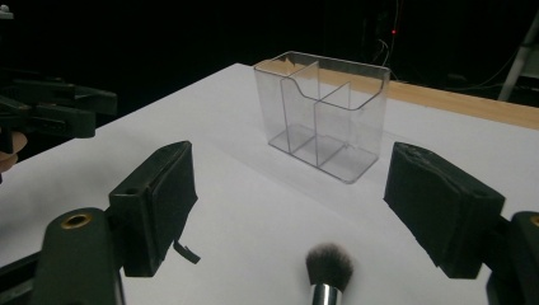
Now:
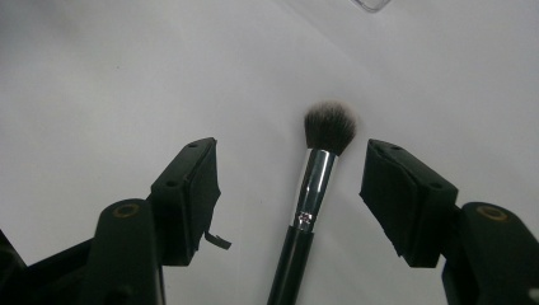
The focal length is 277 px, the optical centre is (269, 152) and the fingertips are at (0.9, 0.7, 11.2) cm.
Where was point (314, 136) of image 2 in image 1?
[315, 272]
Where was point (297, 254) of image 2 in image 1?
out of view
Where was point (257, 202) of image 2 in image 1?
out of view
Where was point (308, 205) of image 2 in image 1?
out of view
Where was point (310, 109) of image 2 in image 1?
[309, 251]
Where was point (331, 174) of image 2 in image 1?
out of view
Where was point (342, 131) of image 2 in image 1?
[339, 264]
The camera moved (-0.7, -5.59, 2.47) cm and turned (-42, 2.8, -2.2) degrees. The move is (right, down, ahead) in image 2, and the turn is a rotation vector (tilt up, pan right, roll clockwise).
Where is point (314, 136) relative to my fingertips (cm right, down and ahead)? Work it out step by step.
In image 1: (315, 272)
Lens distortion: small
Without the rotation = (315, 272) rotated by (42, -2.8, 2.2) degrees = (299, 60)
Parallax in y = 60 - 136 = -76 px
Pixels from centre = 60 - 152 = -92 px
Depth = (focal length × move down - pixels from centre × move ahead) / parallax = (277 × (-5.59) - (-92) × 2.47) / (-76) = (-1548.43 - (-227.24)) / (-76) = -1321.19 / (-76) = 17.4 cm
Right of the camera = (x - centre x) × depth / focal length = (314 - 269) × 17.4 / 277 = 2.8 cm
Down from the camera = (y - centre y) × depth / focal length = (136 - 152) × 17.4 / 277 = -1.0 cm
From the fingertips = (right, down, depth) - fingertips = (2.8, -1.0, 17.4) - (0.9, 0.7, 11.2) = (1.9, -1.7, 6.2) cm
Between the fingers? no
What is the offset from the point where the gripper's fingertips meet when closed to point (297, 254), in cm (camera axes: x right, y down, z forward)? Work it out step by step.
In image 1: out of view, so can't triangulate
Depth ≈ 16.4 cm
Right of the camera = (x - centre x) × depth / focal length = (297 - 269) × 16.4 / 277 = 1.7 cm
Down from the camera = (y - centre y) × depth / focal length = (254 - 152) × 16.4 / 277 = 6.0 cm
From the fingertips = (right, down, depth) - fingertips = (1.7, 6.0, 16.4) - (0.9, 0.7, 11.2) = (0.8, 5.3, 5.2) cm
Between the fingers? no
